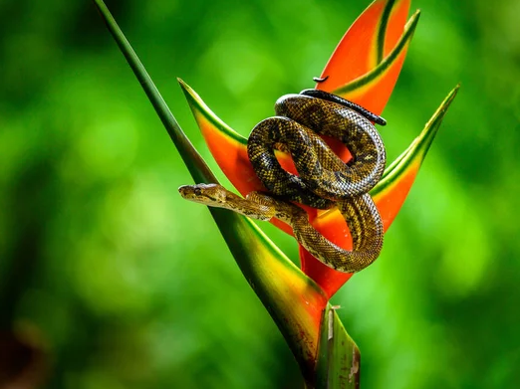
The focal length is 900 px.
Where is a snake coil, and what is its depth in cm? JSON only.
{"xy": [313, 175], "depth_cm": 41.7}
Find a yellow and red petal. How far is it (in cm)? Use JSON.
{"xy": [382, 198], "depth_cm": 43.5}
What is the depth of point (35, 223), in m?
0.53
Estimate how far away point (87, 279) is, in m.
0.52
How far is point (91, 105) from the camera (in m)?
0.53
